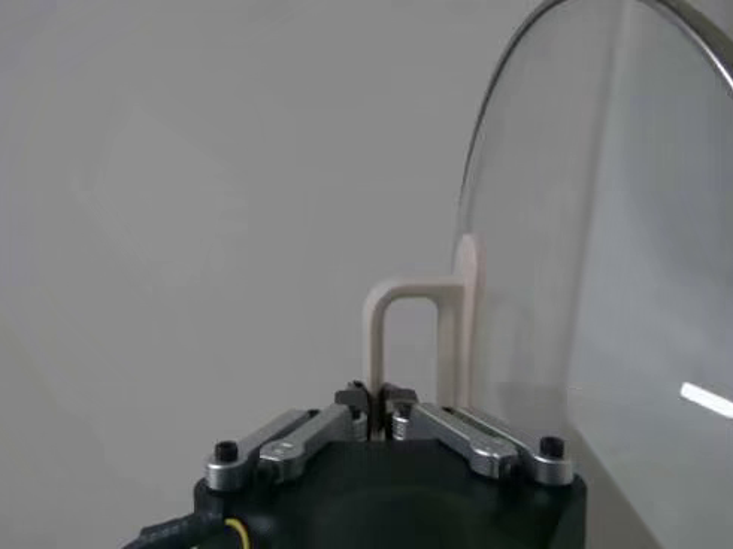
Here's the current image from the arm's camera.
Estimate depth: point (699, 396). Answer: 14in
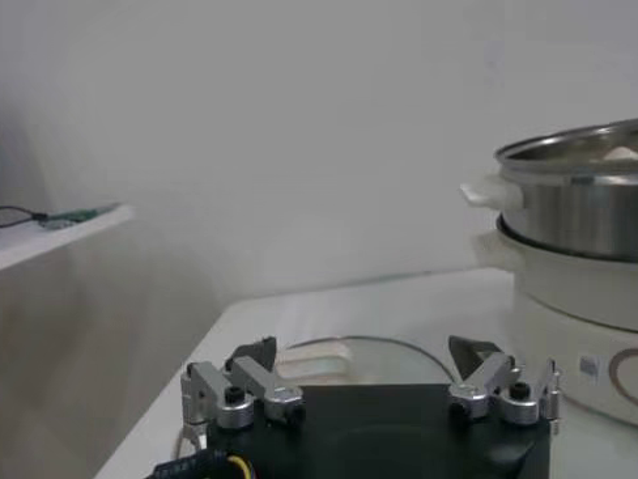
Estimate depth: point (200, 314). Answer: 32in
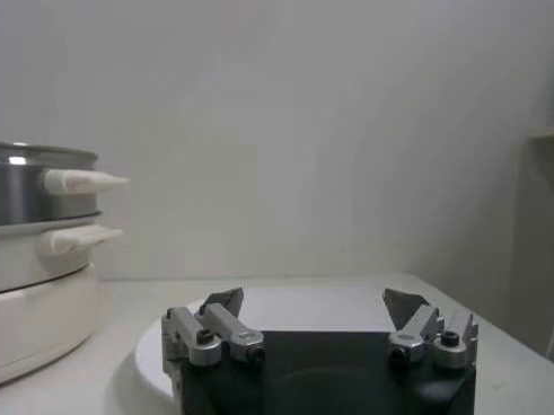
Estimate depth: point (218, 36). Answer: 28in
